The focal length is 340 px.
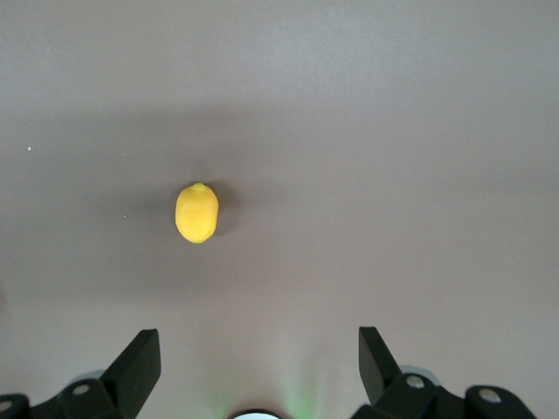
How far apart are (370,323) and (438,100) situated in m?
0.391

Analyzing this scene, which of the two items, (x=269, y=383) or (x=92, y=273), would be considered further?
(x=269, y=383)

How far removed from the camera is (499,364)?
65.6cm

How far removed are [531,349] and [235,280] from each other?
0.584m

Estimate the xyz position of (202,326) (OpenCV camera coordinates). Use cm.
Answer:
(-14.2, 20.6, 60.2)

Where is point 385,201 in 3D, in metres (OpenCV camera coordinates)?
(0.163, -0.015, 0.532)

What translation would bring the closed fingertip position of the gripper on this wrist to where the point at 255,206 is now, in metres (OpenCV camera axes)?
(-0.030, -0.067, 0.365)

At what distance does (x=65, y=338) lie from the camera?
0.604 m

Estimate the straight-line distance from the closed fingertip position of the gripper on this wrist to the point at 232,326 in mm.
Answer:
472

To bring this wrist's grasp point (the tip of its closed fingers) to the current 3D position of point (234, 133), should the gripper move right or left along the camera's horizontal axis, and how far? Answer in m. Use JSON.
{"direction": "left", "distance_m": 0.057}

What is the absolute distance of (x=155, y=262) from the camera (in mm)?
557

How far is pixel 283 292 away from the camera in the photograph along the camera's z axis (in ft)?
1.916

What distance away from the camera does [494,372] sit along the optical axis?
0.662 m

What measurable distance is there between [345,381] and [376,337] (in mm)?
600

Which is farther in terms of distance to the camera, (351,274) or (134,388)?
(351,274)

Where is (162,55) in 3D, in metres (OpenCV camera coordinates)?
(-0.161, -0.209, 0.450)

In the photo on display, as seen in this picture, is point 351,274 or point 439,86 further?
point 351,274

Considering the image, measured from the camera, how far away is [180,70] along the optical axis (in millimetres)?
457

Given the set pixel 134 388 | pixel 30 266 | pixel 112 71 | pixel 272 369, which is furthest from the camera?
pixel 272 369

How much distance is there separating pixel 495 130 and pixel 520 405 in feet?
1.666

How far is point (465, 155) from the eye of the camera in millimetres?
510

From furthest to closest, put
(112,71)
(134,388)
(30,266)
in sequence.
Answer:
(30,266) > (112,71) > (134,388)

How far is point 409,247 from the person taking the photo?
562 millimetres

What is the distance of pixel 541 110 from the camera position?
0.490 metres

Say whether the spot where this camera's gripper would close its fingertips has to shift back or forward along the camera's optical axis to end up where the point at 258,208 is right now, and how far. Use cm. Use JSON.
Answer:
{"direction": "forward", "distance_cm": 36.6}

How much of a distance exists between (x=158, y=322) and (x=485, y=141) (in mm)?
612

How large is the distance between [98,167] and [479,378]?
0.796m
